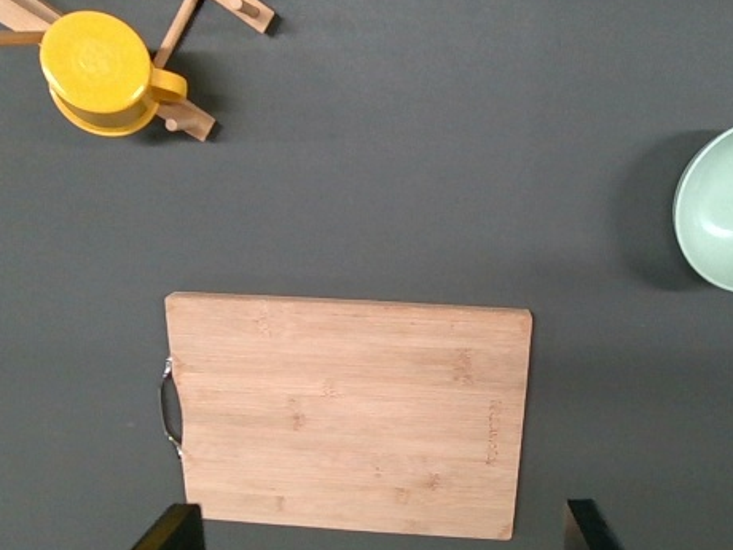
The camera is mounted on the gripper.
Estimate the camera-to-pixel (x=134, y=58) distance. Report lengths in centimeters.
44.2cm

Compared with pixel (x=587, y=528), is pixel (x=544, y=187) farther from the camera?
Yes

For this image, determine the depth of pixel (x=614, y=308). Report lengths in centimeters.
52.8cm

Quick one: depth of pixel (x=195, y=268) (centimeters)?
57.7cm

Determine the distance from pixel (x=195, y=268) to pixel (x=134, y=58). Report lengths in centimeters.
19.6cm

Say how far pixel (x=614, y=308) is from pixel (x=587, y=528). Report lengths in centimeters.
43.8cm

